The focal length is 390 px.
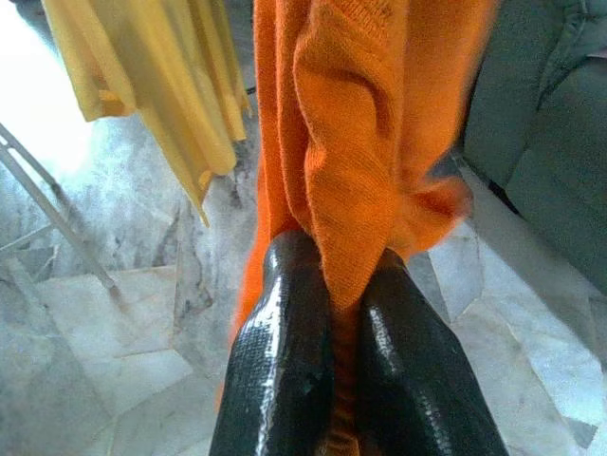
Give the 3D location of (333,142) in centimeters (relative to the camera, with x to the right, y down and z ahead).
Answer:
(0.5, -1.4, 6.6)

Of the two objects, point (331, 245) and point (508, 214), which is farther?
point (508, 214)

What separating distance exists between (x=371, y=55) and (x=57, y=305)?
1.018 meters

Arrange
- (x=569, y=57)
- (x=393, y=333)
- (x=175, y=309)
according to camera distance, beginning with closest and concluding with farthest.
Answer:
1. (x=393, y=333)
2. (x=569, y=57)
3. (x=175, y=309)

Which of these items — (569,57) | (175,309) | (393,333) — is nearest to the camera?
(393,333)

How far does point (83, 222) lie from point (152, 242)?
201mm

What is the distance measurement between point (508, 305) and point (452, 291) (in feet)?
0.413

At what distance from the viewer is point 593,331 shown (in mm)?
837

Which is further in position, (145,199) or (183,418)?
(145,199)

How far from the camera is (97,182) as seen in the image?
1.069 meters

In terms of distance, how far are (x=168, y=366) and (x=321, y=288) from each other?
846 mm

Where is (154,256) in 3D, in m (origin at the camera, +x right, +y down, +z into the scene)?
(-0.369, 0.075, 0.935)

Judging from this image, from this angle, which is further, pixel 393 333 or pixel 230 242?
pixel 230 242

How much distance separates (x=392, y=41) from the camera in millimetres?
64

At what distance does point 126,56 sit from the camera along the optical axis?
543mm

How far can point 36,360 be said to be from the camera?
0.818 m

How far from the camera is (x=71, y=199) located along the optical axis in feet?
3.391

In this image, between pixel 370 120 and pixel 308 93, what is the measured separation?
1.2 cm

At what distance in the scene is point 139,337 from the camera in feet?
2.742

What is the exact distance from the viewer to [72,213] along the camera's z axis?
100.8 centimetres

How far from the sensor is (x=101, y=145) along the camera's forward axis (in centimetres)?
115.5

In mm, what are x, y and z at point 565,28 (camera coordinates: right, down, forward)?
(437, -331, 646)

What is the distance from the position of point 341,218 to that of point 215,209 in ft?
3.201
